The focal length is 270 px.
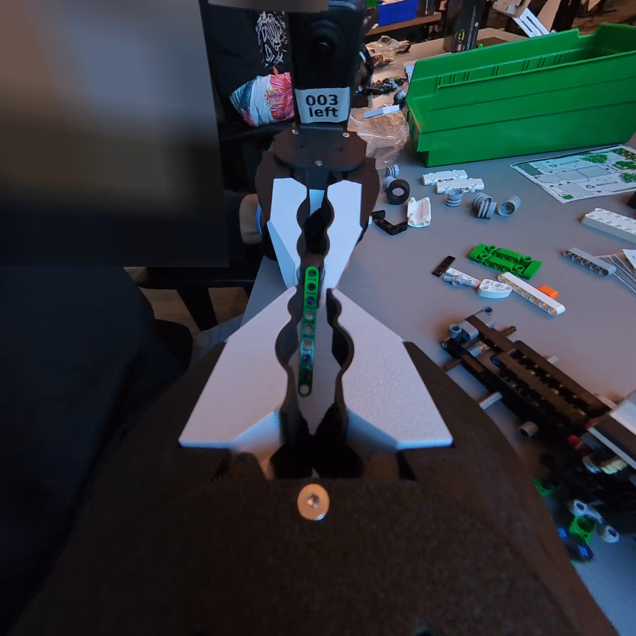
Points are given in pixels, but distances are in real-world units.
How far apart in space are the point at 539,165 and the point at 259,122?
0.73 metres

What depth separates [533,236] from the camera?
282mm

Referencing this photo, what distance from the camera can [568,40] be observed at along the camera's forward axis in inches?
16.91

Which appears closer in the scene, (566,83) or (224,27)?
(566,83)

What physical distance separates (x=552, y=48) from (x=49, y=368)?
0.81 metres

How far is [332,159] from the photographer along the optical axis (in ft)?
0.66

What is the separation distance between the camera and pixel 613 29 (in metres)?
0.39

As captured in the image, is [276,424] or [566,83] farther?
[566,83]

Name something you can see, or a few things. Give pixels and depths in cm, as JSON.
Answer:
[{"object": "green bin", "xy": [516, 103], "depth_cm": 34.4}, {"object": "white beam", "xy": [531, 292], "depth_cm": 22.6}, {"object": "instruction sheet", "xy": [578, 175], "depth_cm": 34.0}, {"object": "black chassis", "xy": [516, 371], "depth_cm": 16.9}]

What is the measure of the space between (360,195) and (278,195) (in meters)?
0.06

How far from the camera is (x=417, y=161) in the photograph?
44.3 cm

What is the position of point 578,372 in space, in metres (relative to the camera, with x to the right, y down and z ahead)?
(0.180, 0.038, 0.185)

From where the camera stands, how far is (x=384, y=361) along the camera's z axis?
0.09 metres

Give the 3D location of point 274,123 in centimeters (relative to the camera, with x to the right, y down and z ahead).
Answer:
(-12.7, -56.7, 77.8)

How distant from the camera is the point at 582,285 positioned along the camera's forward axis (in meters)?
0.23

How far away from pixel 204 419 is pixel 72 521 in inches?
11.08

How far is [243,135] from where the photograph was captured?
0.84 meters

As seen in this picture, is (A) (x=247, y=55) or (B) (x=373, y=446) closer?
(B) (x=373, y=446)
